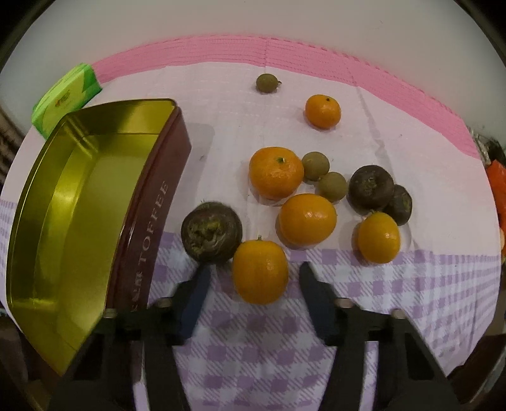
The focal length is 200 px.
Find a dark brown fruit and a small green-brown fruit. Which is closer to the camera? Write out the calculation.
Dark brown fruit: at (211, 232), depth ≈ 11.7 cm
Small green-brown fruit: at (266, 83), depth ≈ 18.6 cm
Comparison: 11.7 < 18.6
Closer: dark brown fruit
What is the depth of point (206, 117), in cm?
17.8
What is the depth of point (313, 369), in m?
0.109
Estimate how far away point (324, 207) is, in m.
0.119
